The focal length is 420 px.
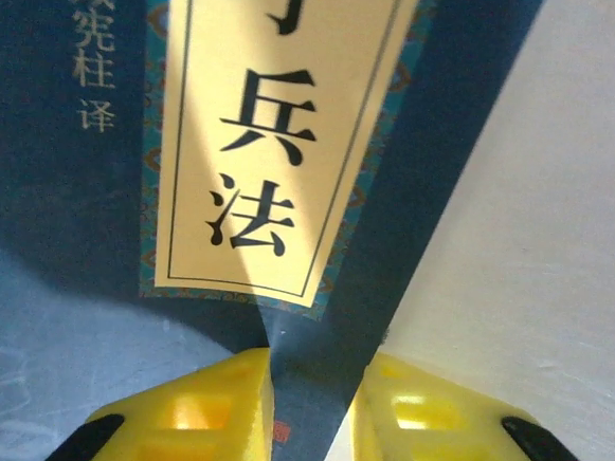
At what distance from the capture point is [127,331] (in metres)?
0.086

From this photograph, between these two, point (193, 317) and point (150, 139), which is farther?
point (193, 317)

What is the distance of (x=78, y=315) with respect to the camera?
8.4cm

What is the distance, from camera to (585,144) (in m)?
0.060

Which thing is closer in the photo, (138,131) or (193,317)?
(138,131)

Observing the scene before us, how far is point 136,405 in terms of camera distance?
0.067 meters

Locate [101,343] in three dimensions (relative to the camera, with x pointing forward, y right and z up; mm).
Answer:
(88, -44, -24)

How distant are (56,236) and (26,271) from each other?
12 millimetres

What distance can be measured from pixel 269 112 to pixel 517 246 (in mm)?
47

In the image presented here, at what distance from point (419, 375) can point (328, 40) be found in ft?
0.196

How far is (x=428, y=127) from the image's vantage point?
5.8 cm

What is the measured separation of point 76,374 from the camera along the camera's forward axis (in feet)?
0.310

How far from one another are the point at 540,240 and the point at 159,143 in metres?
0.063

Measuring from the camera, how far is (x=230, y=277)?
0.247 ft

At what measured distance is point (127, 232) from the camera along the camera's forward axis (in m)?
0.072

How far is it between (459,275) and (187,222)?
0.163 ft

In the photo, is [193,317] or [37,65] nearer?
[37,65]

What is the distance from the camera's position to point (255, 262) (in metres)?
0.073

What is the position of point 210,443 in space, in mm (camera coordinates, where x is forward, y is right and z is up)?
(58, -14, -30)

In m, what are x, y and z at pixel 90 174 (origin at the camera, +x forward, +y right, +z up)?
(0.066, -0.035, 0.009)
